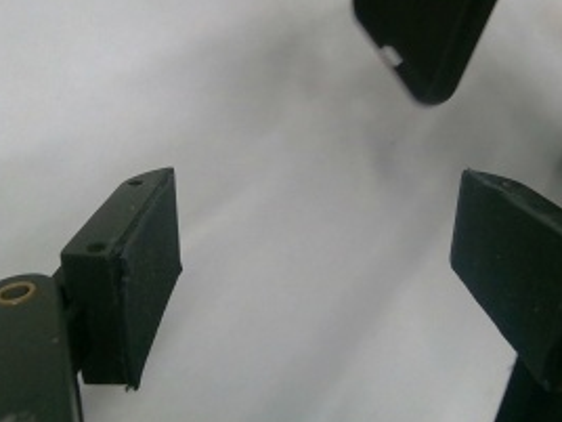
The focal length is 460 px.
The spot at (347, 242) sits 0.20 metres from the camera.
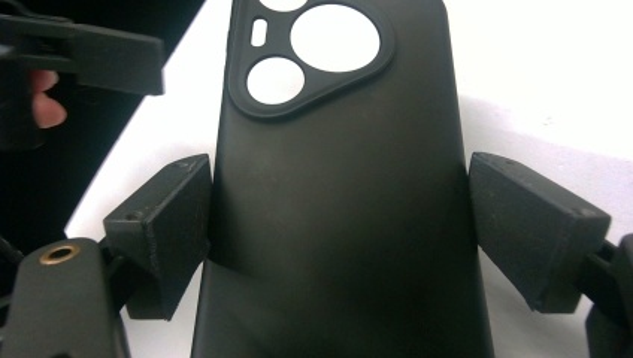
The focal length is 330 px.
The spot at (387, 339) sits 0.08 metres from the camera.
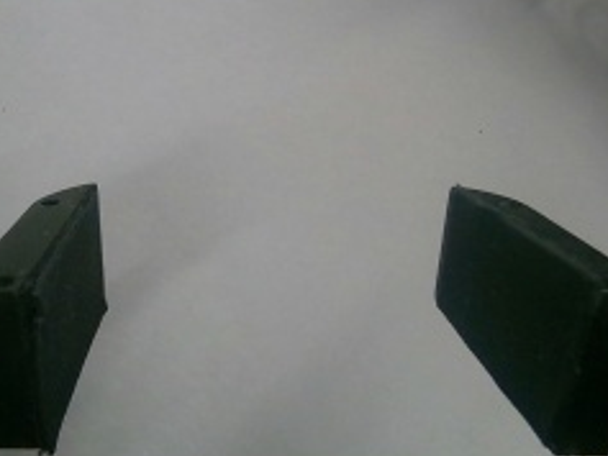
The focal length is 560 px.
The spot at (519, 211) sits 0.10 metres from the camera.
